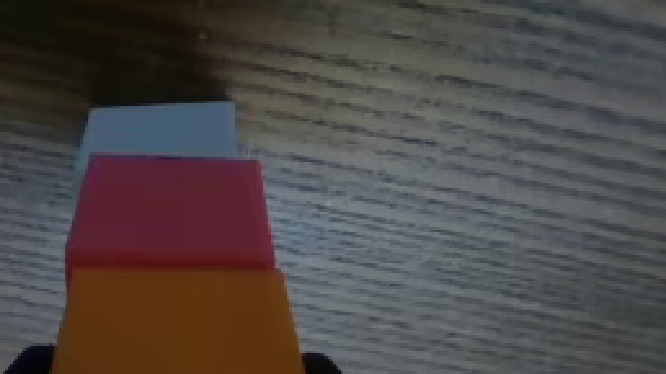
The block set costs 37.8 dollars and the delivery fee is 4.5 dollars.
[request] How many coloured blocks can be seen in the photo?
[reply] There are three blocks in view.
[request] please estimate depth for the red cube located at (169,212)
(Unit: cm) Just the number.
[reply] 11.1
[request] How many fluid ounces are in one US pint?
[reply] 16 fluid ounces.
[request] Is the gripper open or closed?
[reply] Open, with a fingertip on either side of the orange block.
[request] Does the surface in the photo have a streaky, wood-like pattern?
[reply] Yes, it does.
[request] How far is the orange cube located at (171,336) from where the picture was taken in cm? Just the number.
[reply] 8.8
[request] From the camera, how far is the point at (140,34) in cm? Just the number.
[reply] 14.0
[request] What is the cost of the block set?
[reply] The block set costs 37.8 dollars.
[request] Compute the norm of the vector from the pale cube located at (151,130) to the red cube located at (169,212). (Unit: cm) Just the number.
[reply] 3.5
